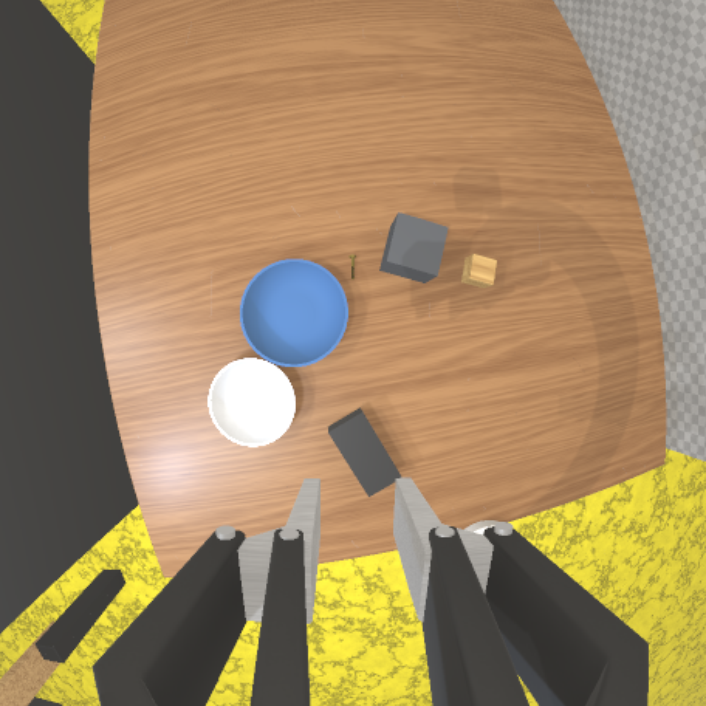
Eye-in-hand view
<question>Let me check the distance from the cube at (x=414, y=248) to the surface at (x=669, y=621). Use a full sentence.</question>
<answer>The Euclidean distance from the cube at (x=414, y=248) to the surface at (x=669, y=621) measures 267.3cm.</answer>
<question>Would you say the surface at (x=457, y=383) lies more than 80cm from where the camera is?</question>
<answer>Nope.</answer>
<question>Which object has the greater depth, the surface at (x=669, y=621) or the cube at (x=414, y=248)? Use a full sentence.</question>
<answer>In terms of distance to the camera, between the surface at (x=669, y=621) and the cube at (x=414, y=248) the larger belongs to the surface at (x=669, y=621).</answer>
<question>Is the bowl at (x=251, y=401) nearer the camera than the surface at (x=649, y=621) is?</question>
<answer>Yep.</answer>
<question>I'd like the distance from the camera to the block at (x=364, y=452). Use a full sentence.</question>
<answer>The scene depth at the block at (x=364, y=452) is 40.8cm.</answer>
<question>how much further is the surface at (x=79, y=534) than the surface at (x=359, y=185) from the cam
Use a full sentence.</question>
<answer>With the surface at (x=359, y=185) set to zero depth, the surface at (x=79, y=534) sits at 8.2cm.</answer>
